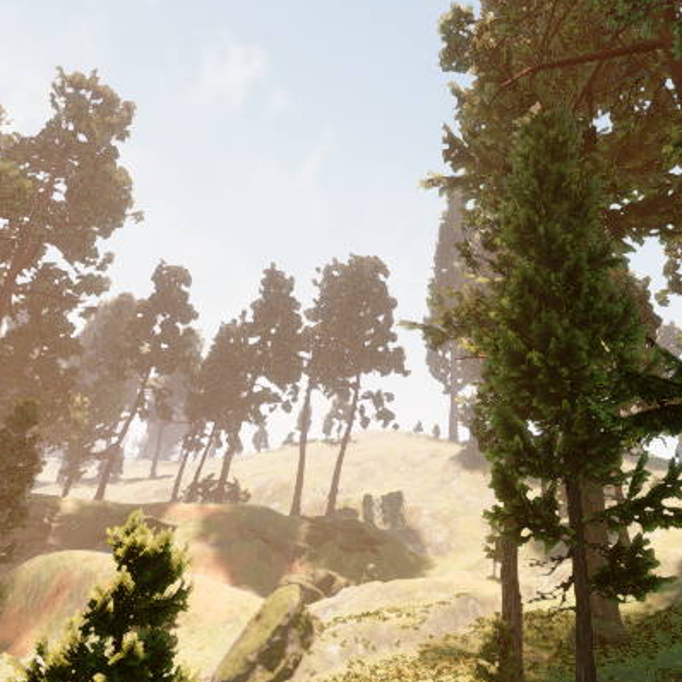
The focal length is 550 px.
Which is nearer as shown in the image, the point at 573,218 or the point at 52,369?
the point at 573,218

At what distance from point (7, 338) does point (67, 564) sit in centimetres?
2716

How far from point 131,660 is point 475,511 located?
69.1 metres

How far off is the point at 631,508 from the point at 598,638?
1399 centimetres

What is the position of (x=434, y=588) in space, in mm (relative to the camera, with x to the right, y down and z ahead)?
(6521, 16305, 38242)

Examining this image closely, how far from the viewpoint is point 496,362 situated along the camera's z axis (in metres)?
21.5

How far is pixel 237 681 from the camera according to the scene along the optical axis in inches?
1206

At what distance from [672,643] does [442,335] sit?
21.8 meters

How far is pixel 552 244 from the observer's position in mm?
20348

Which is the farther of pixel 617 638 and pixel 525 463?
pixel 617 638

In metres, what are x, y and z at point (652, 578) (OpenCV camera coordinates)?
(11.10, 8.30, 19.34)

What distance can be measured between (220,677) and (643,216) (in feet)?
116

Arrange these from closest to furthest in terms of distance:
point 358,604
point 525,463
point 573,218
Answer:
1. point 525,463
2. point 573,218
3. point 358,604

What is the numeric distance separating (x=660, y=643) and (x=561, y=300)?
56.6ft

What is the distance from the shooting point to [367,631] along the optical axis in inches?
1266

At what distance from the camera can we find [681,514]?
53.3 feet

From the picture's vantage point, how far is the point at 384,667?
2950 cm

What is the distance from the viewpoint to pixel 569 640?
2917cm

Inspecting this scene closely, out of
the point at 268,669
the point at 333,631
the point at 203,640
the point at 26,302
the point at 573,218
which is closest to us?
the point at 573,218

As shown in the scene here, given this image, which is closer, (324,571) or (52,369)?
(324,571)

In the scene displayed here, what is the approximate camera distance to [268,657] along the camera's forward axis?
30.9 metres

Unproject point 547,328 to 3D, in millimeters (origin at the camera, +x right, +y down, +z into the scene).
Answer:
(7433, -517, 18932)

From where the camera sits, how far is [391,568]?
195 ft
